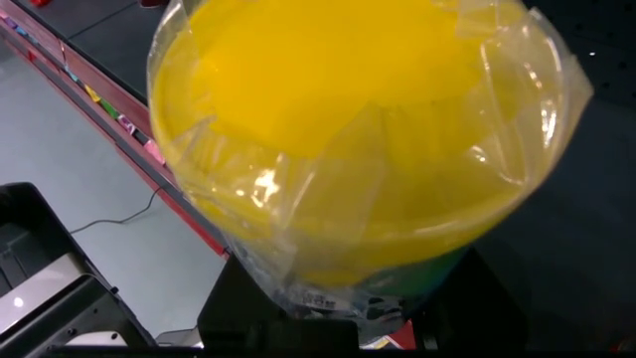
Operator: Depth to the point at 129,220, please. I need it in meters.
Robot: About 1.38 m
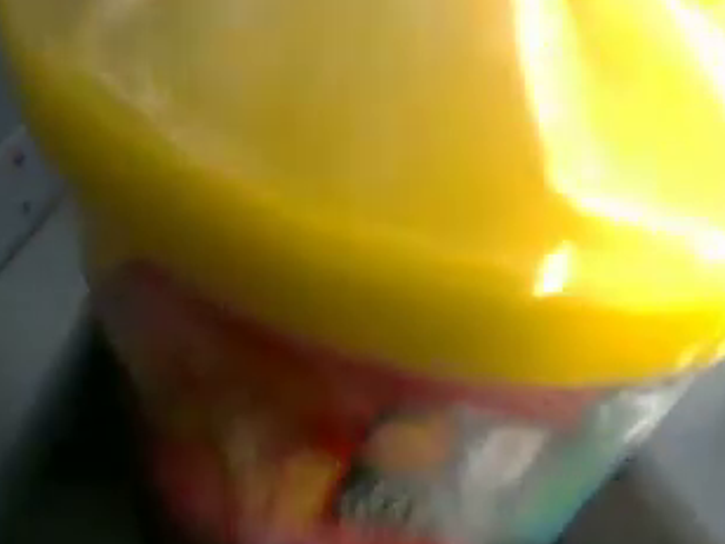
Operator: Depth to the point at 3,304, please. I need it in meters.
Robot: About 0.26 m
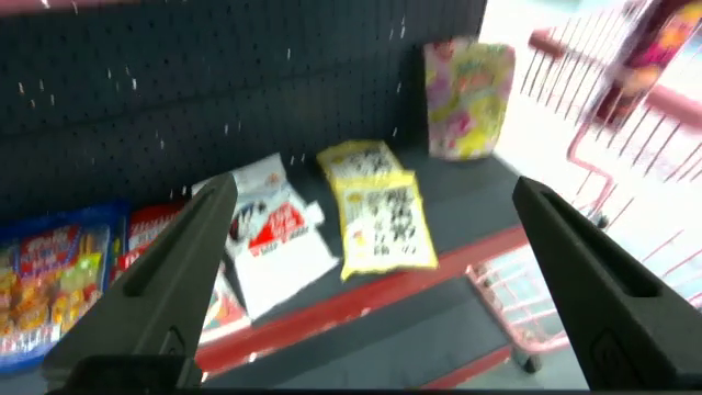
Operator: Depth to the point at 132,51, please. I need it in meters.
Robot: About 0.46 m
